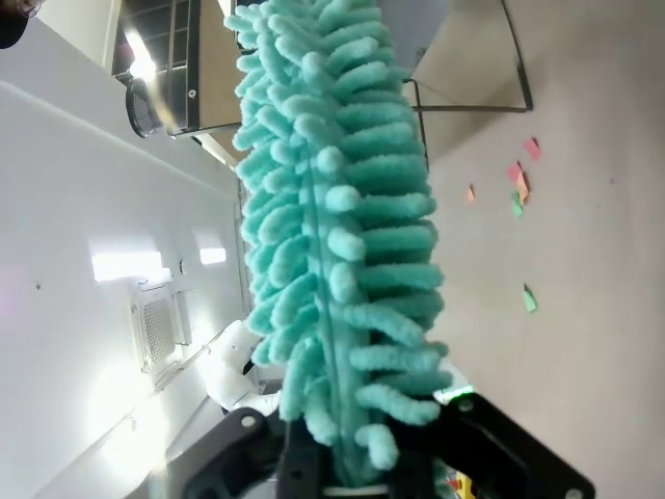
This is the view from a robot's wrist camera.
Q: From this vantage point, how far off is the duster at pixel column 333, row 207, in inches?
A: It's roughly 3.8 in from the lens.
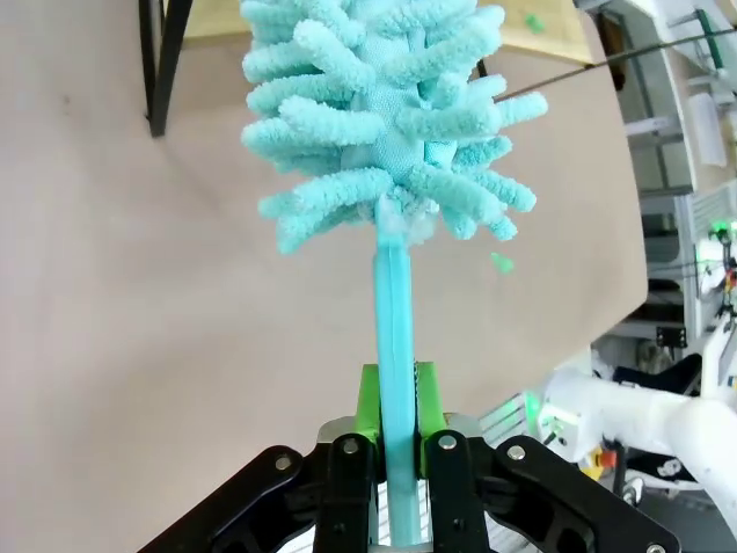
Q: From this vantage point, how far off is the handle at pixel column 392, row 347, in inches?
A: It's roughly 4.5 in from the lens.
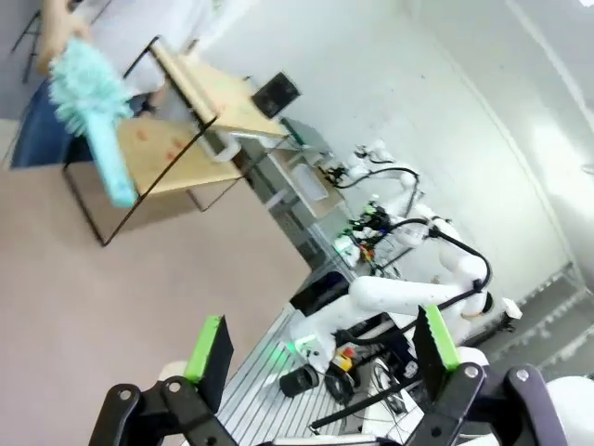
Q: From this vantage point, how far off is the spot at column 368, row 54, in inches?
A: It's roughly 133.4 in from the lens.
